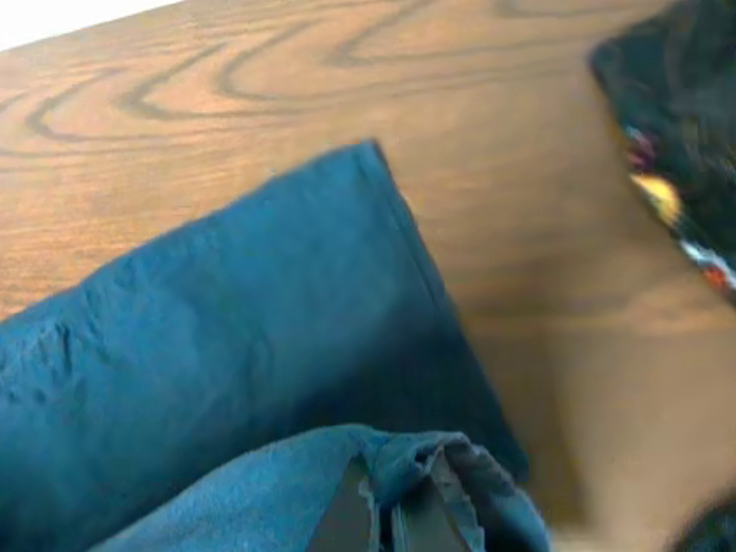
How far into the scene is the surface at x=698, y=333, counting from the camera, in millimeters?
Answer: 326 millimeters.
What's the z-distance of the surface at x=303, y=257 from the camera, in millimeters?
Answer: 413 millimeters.
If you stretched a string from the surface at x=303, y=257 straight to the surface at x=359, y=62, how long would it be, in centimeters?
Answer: 17 centimeters.
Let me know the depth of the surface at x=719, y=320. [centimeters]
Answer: 32 centimeters.
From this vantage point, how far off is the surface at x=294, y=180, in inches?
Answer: 17 inches.
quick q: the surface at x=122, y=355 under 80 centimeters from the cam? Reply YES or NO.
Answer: YES.
